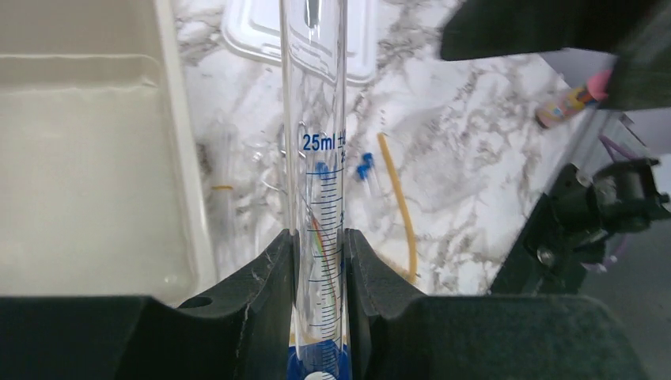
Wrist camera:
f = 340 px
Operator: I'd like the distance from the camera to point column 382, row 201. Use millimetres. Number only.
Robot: 448
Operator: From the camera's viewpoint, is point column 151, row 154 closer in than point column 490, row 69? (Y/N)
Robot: Y
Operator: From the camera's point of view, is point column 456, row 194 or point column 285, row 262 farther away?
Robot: point column 456, row 194
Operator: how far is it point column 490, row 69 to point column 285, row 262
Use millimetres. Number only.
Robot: 614
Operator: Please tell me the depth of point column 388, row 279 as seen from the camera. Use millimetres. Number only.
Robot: 90
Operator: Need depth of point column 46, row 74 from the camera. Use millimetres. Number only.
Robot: 337
